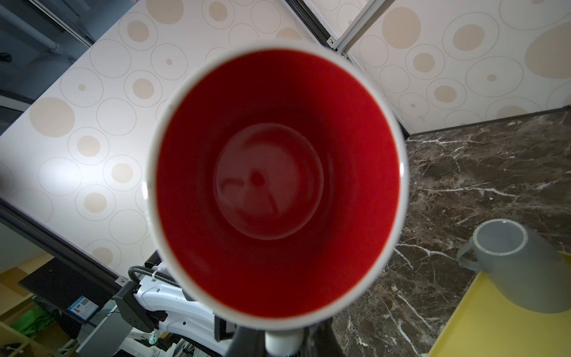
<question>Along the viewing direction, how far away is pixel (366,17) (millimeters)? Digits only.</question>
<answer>555</answer>
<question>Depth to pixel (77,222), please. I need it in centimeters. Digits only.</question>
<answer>59.1</answer>
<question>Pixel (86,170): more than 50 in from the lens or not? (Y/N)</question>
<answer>N</answer>
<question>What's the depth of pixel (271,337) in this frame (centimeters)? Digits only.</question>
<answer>6.2</answer>
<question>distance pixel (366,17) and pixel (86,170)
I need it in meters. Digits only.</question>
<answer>0.906</answer>
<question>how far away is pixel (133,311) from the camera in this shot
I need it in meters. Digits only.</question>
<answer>0.321</answer>
